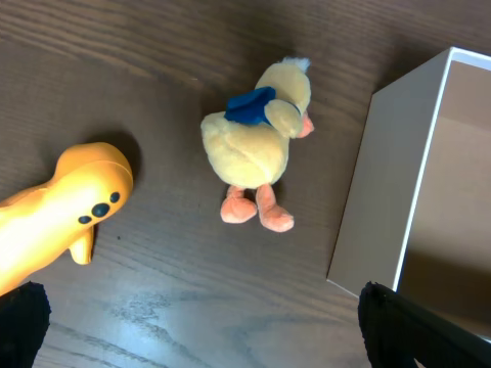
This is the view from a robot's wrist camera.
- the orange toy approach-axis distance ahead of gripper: 0.14 m
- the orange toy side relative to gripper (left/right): Left
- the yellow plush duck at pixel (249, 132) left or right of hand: Right
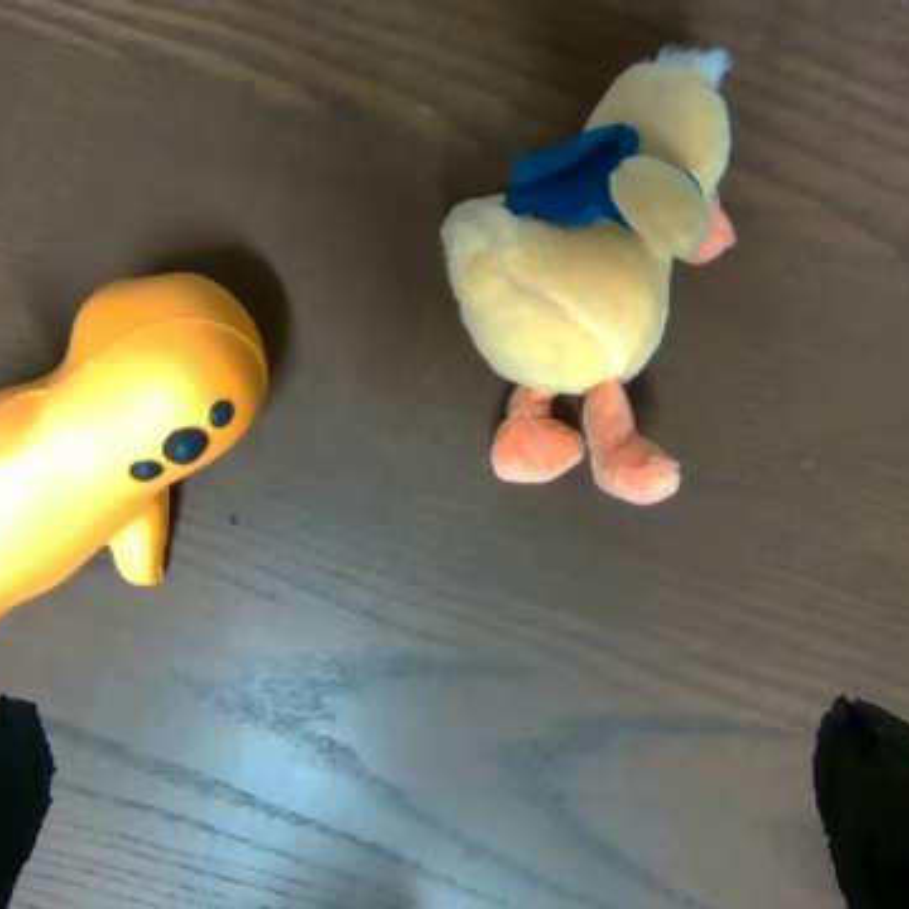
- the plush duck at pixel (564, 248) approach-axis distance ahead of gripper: 0.17 m
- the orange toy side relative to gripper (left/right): Left
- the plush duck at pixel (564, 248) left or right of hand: Right
